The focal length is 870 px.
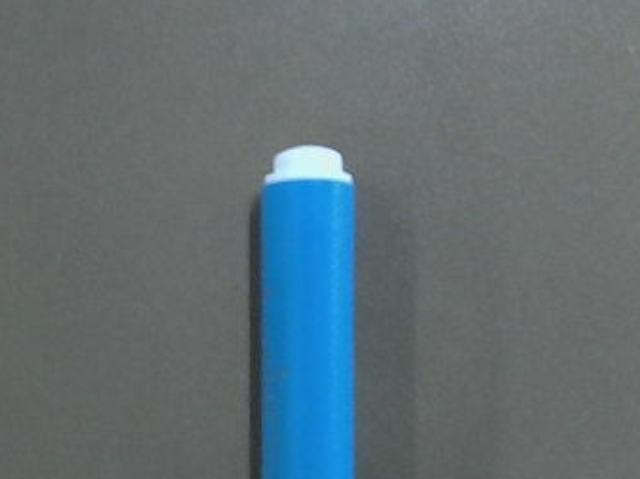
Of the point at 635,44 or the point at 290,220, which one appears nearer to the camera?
the point at 290,220

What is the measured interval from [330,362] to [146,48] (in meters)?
0.07

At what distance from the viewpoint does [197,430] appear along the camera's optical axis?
5.95 inches

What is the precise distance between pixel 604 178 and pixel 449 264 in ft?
0.10

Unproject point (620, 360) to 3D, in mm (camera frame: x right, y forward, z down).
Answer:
(52, 160, 21)

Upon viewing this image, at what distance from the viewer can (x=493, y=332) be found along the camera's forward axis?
0.519ft

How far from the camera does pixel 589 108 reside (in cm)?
16.2

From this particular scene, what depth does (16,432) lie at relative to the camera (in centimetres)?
14.8

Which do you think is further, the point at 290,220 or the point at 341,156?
the point at 341,156

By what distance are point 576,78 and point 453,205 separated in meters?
0.03

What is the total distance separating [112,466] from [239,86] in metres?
0.07

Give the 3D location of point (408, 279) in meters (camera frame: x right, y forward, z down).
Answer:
(0.015, 0.157, 0.007)

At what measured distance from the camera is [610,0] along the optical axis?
0.538 feet

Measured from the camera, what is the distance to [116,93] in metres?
0.15

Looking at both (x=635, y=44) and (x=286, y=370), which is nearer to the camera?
(x=286, y=370)

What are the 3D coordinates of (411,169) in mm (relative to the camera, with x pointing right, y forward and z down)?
(16, 158, -12)

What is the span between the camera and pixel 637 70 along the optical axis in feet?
0.54

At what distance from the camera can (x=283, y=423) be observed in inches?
5.36

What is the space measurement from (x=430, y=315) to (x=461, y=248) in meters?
0.01

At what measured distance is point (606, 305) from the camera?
0.527 feet

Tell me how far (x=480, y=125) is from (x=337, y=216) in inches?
1.47
